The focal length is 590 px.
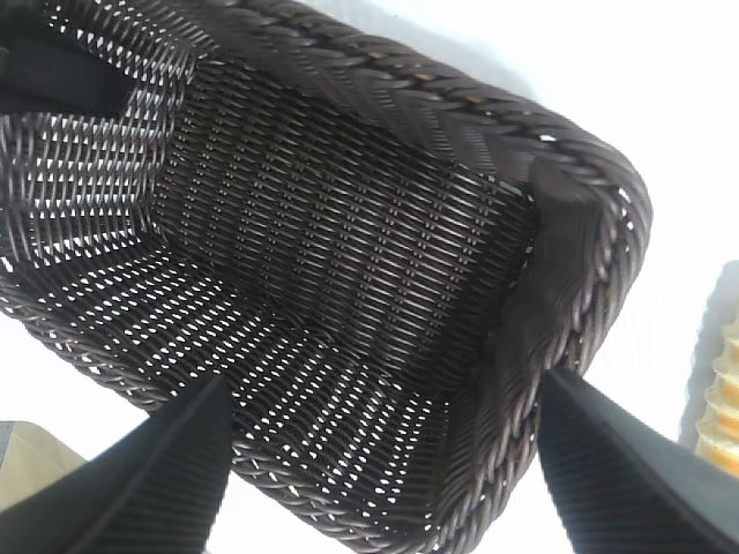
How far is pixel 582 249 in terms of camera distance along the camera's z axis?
0.722 ft

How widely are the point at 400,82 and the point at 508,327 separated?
0.138m

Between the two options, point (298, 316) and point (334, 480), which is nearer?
point (334, 480)

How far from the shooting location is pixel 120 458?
8.6cm

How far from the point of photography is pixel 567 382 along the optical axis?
0.110 metres

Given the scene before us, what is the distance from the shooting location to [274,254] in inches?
13.94

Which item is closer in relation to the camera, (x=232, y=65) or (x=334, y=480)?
(x=334, y=480)

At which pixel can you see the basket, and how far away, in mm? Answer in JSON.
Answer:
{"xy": [462, 99], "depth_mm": 214}

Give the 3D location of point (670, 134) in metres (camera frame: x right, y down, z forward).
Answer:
(0.150, -0.066, 0.302)

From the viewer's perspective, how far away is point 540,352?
222 millimetres

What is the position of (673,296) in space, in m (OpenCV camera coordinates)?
(0.154, 0.016, 0.306)

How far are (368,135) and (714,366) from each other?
0.214 m

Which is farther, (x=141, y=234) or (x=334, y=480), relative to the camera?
(x=141, y=234)

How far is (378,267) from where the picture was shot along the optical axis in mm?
338

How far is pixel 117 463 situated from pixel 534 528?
0.297 m

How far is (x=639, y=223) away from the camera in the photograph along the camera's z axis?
7.92 inches

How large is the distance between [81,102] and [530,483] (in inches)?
12.47

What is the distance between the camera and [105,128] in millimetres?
334
